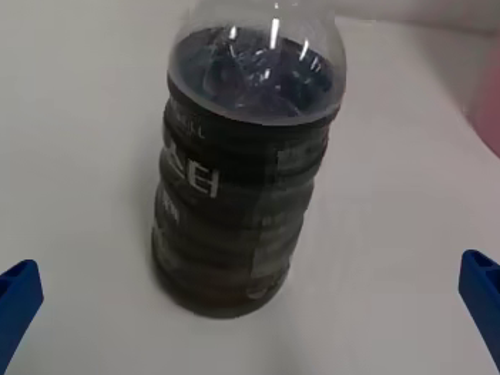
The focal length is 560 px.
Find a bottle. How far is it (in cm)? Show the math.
Pixel: (248, 139)
Opposite edges: (167, 80), (328, 130)
Span in pixels = sqrt((328 - 167)**2 + (130 - 80)**2) = 169 px
Actual span ~ 6.4 cm
Depth = focal length * actual span / span in pixels = 560 * 6.4 / 169 = 21.2 cm
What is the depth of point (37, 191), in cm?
30.7
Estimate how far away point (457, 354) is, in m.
0.262
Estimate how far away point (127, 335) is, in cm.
24.4
